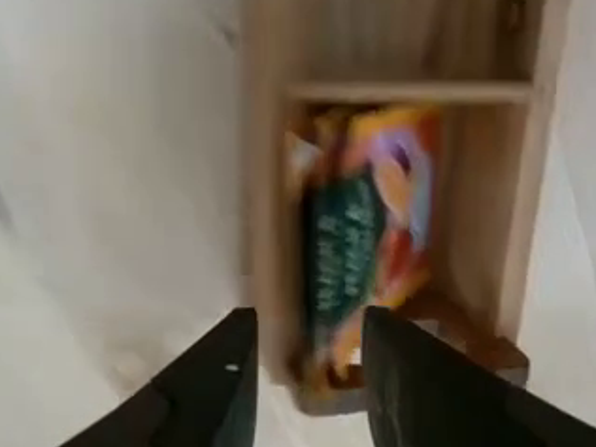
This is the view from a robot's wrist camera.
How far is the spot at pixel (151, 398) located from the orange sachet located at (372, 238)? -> Approximately 9.8 centimetres.
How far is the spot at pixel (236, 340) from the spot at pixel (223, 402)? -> Approximately 2.1 centimetres.
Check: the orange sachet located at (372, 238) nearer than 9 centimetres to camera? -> No.
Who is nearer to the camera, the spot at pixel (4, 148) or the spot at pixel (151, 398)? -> The spot at pixel (151, 398).
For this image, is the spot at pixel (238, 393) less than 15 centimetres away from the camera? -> Yes.
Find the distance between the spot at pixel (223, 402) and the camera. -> Approximately 6.8 centimetres.
